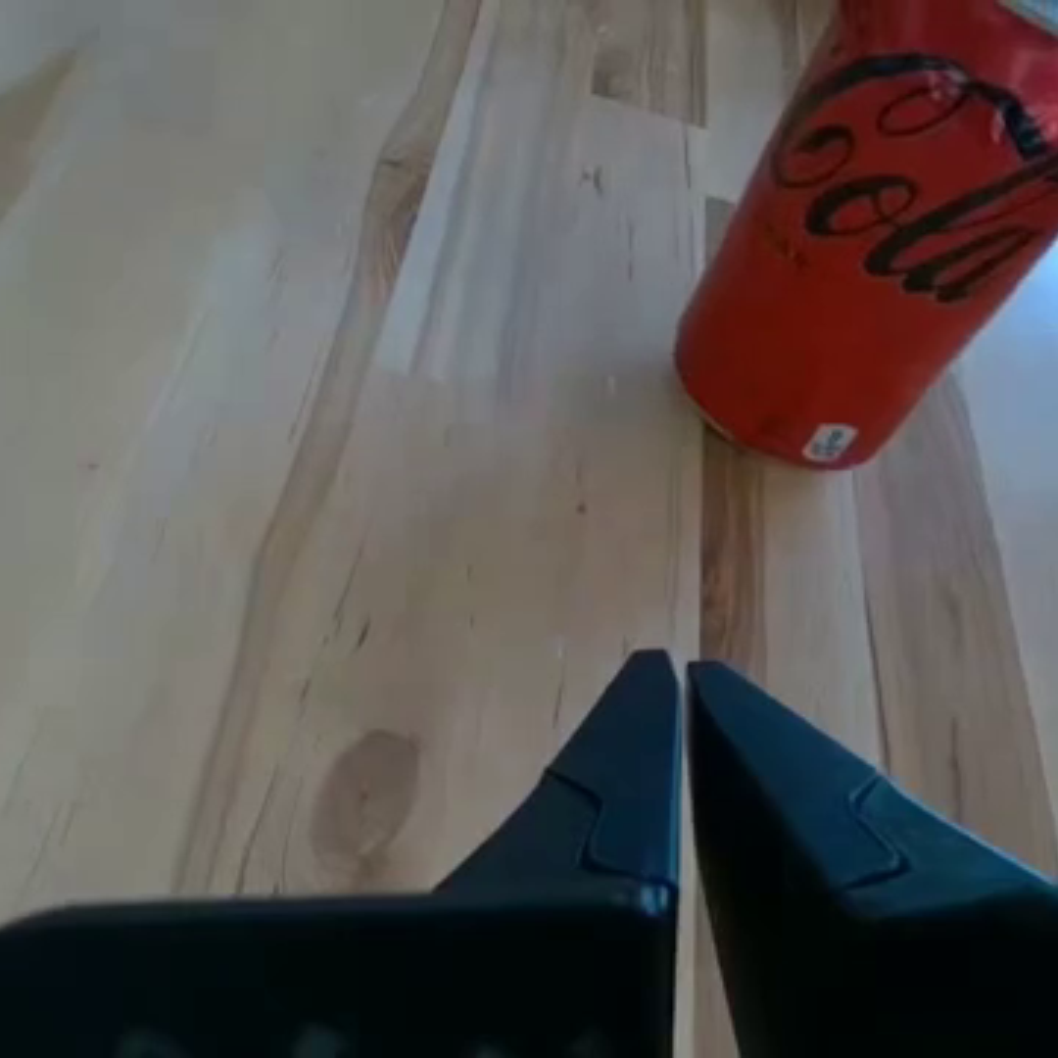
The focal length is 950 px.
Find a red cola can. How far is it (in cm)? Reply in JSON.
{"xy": [962, 121], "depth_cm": 18.4}
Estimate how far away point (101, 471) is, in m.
0.201
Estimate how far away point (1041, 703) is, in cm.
23.8
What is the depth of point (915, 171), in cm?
19.3
